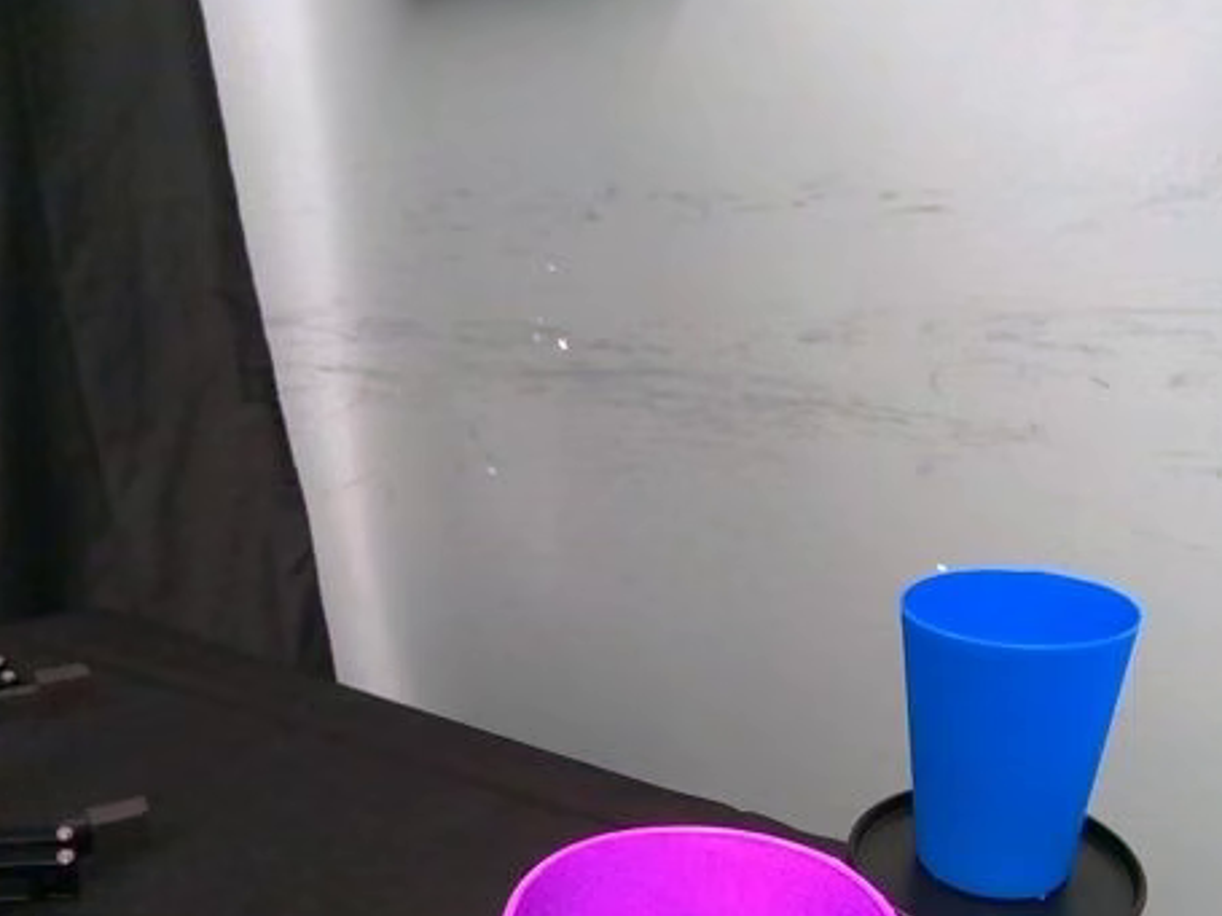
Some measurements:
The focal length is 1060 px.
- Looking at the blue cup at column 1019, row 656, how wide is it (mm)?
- Somewhere near 50mm.
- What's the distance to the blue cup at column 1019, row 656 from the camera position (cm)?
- It's roughly 26.1cm from the lens.
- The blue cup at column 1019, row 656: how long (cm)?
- Around 9.6cm long.
